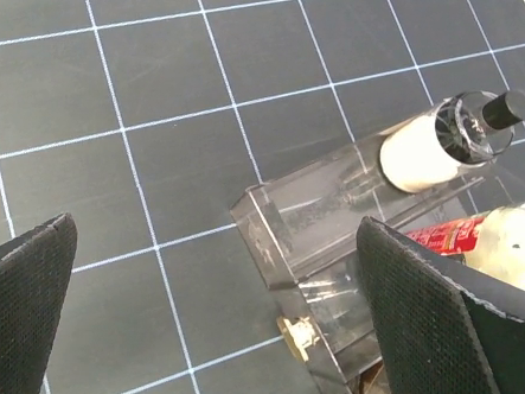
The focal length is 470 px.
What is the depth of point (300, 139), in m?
0.453
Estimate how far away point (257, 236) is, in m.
0.381
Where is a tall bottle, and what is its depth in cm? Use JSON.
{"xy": [454, 138], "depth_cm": 36.5}
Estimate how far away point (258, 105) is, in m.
0.453
